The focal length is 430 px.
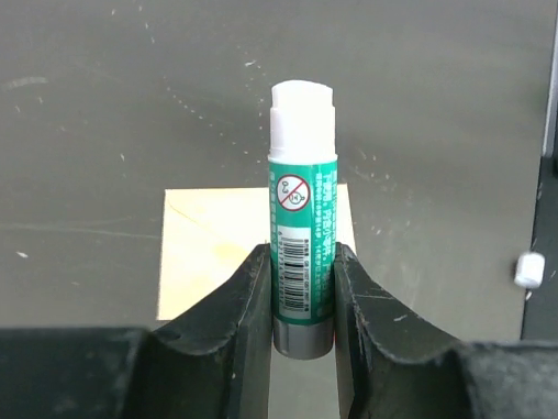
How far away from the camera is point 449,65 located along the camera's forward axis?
0.463 meters

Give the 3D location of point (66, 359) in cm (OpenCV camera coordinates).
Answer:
(-1.8, 1.2, 3.6)

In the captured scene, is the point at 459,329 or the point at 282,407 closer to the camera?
the point at 282,407

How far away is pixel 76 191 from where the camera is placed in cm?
38.1

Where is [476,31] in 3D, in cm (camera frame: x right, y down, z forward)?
(23.3, -21.0, 48.8)

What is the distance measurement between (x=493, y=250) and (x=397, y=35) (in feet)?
0.866

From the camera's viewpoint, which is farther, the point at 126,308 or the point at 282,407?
the point at 126,308

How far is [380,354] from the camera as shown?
0.064m

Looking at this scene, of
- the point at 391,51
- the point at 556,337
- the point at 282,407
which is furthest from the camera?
the point at 391,51

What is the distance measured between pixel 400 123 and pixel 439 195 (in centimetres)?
8.5

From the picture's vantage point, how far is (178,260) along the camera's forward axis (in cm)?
35.8

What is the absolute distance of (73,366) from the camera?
0.036 metres

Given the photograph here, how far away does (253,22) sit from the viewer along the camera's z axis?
1.566ft

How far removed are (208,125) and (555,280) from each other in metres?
0.344

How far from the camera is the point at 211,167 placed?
39.6 cm

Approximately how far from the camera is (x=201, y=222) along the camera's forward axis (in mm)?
371

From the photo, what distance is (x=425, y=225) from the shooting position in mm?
379

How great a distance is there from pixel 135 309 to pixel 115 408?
32.8cm

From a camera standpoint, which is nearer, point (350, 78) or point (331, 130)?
point (331, 130)

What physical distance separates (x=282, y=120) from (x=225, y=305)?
5.0cm

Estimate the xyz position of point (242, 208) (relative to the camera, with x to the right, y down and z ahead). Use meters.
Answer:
(-0.032, -0.001, 0.378)

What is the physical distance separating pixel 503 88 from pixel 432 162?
0.137 meters

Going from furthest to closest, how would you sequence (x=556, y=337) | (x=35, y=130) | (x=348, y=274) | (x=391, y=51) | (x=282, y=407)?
(x=391, y=51) → (x=35, y=130) → (x=556, y=337) → (x=282, y=407) → (x=348, y=274)
